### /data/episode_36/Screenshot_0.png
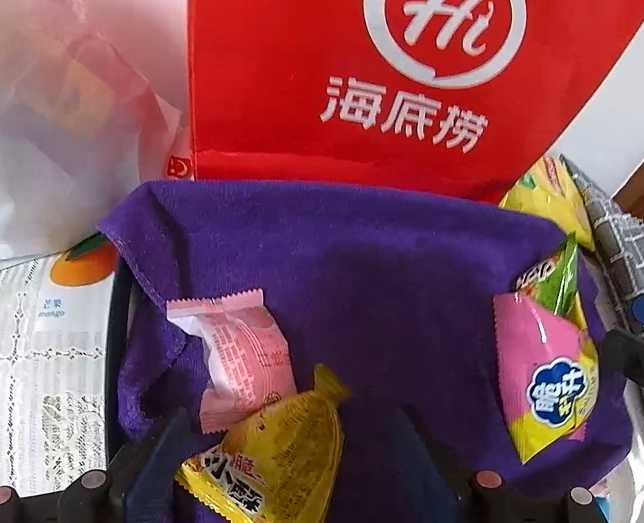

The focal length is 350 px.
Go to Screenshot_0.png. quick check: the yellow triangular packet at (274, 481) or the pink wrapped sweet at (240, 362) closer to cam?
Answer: the yellow triangular packet
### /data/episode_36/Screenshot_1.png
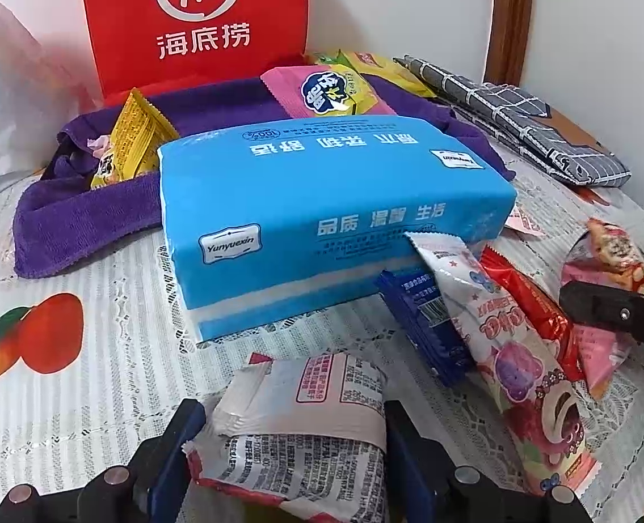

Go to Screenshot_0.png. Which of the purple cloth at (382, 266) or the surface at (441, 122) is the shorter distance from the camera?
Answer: the surface at (441, 122)
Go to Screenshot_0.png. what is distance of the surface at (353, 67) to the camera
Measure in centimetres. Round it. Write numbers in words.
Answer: fifteen centimetres
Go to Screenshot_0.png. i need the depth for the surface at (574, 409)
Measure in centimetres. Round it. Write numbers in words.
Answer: fourteen centimetres
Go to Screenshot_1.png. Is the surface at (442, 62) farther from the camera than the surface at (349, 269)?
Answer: yes
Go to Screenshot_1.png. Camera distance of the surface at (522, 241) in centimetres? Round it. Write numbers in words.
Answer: twenty-one centimetres
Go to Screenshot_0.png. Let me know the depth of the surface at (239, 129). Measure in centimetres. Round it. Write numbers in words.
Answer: seventeen centimetres
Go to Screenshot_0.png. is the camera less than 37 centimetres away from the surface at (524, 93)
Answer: yes
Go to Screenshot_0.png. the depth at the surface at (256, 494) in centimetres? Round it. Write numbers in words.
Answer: ten centimetres
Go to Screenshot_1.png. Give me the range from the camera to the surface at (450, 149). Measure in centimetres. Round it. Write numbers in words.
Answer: sixteen centimetres
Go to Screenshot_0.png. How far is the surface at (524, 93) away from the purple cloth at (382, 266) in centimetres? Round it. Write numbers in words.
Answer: fourteen centimetres
